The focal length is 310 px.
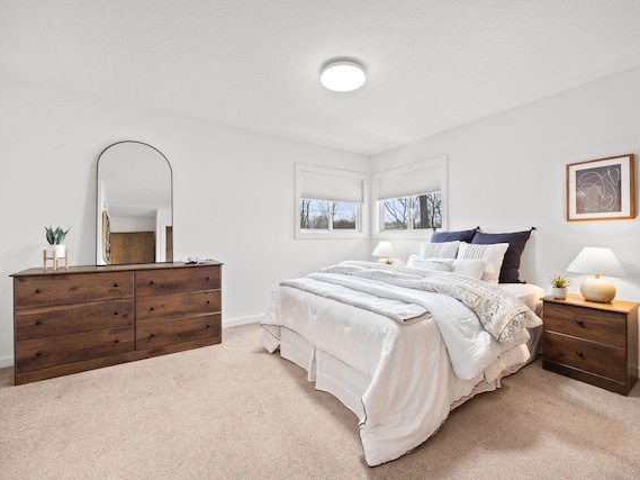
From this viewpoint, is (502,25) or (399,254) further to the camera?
(399,254)

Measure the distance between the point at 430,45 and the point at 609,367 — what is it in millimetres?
2528

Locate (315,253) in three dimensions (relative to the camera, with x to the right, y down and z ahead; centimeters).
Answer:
(-5, 19, 449)

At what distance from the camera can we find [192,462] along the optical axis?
60.4 inches

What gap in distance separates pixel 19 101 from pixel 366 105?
119 inches

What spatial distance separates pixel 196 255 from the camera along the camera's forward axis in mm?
3580

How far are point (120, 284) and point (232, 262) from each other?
4.06ft

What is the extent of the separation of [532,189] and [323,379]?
2640 millimetres

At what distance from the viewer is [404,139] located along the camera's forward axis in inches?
165

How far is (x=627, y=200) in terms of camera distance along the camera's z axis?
91.6 inches

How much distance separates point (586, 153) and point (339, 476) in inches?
121

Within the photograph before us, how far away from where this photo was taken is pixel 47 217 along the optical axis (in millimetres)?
2905

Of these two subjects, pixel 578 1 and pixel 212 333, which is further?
pixel 212 333

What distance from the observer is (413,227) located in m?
4.42

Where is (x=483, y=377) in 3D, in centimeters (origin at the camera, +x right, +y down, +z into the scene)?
(104, 87, 195)

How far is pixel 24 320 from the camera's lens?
2.40 metres

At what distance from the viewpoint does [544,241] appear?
2.86 m

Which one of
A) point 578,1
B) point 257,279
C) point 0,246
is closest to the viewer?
point 578,1

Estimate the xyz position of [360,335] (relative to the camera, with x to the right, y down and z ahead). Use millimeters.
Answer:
(237, 551, 1799)

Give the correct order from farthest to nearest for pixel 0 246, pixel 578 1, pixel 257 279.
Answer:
pixel 257 279
pixel 0 246
pixel 578 1

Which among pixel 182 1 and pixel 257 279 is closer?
pixel 182 1

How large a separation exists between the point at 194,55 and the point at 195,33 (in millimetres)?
271

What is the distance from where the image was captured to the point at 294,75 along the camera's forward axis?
8.43 feet
